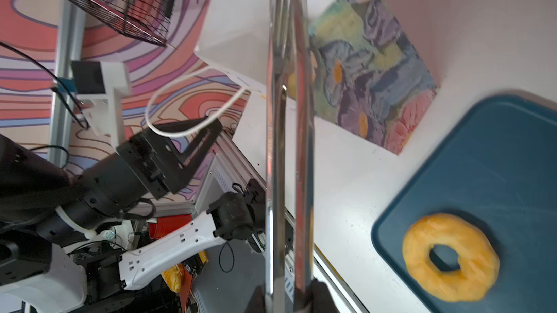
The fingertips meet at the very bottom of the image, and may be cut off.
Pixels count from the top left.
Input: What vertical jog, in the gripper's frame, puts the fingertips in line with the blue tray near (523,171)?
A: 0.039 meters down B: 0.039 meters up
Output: A
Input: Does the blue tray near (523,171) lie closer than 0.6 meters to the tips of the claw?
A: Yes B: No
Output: A
